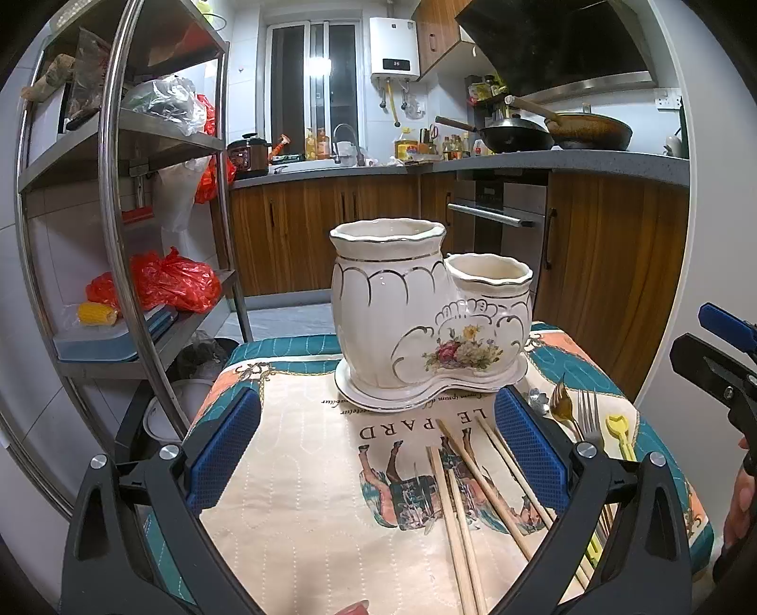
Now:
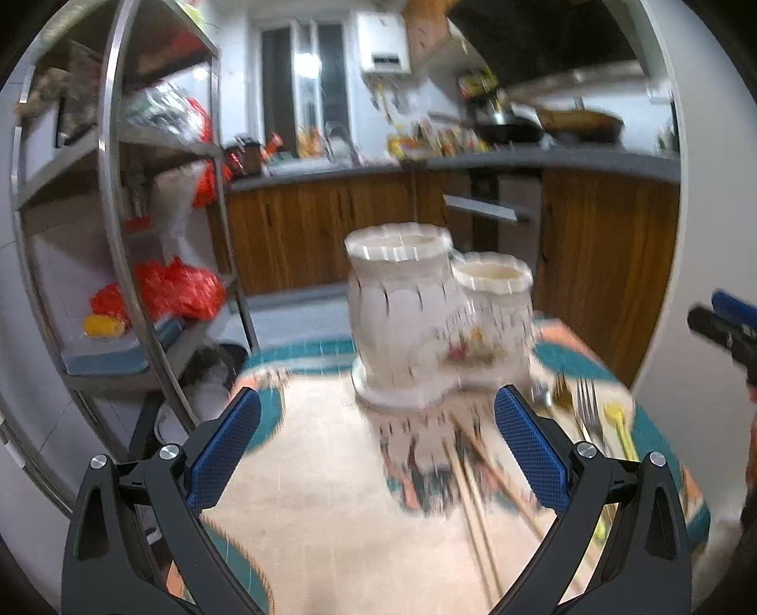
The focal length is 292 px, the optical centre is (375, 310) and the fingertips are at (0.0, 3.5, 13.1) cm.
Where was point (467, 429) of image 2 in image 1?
[455, 437]
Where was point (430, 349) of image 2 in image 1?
[417, 346]
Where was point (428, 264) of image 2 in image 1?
[416, 251]
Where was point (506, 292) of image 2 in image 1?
[503, 286]
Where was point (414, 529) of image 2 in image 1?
[389, 542]
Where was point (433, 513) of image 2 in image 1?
[411, 526]
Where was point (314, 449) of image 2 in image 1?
[290, 447]
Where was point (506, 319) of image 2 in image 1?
[502, 315]
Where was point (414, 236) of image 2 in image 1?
[404, 223]
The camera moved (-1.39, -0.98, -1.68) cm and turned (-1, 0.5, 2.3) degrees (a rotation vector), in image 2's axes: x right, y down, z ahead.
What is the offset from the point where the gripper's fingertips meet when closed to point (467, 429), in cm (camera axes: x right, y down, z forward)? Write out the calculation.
Same point in image 1: (455, 437)
Lens distortion: too large to triangulate
Estimated depth ≈ 23.2 cm
Right of the camera ≈ 8.1 cm
Down from the camera ≈ 10.5 cm
Offset = (right, down, depth) - fingertips = (8.1, 10.5, 23.2) - (0.0, 3.5, 13.1) = (8.1, 7.0, 10.1) cm
If I closed now, would that point be between the fingertips? no
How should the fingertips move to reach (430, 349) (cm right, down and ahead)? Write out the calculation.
Same point in image 1: (417, 346)
Lens distortion: too large to triangulate
Estimated depth ≈ 21.7 cm
Right of the camera ≈ 4.2 cm
Down from the camera ≈ 3.0 cm
Offset = (right, down, depth) - fingertips = (4.2, 3.0, 21.7) - (0.0, 3.5, 13.1) = (4.2, -0.5, 8.6) cm
If I closed now, would that point be between the fingertips? no
